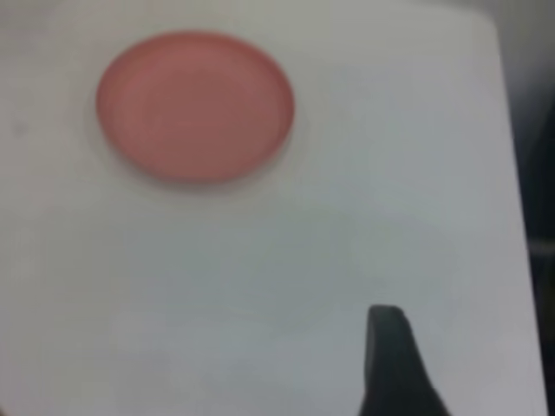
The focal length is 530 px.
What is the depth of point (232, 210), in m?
0.508
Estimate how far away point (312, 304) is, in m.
0.467
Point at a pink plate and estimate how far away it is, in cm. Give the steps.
Location: (195, 106)
Edges: (96, 107), (294, 107)
Size in the image = 294 − 96 = 198 px
Real size ≈ 20.4 cm
Depth = focal length × real size ÷ size in the image = 530 × 20.4 ÷ 198 = 54.6 cm
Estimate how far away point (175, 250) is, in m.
0.479
